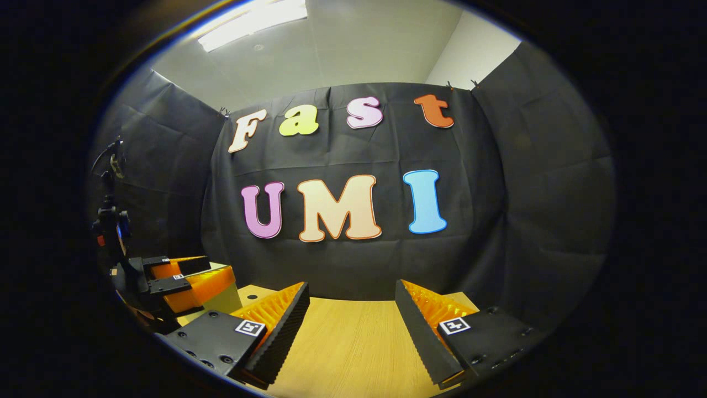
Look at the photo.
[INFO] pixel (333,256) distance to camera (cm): 76.9
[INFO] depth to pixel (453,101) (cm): 81.7
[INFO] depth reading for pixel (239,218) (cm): 84.4
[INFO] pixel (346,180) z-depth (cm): 80.9
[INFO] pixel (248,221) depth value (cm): 83.7
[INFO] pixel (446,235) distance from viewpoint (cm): 71.1
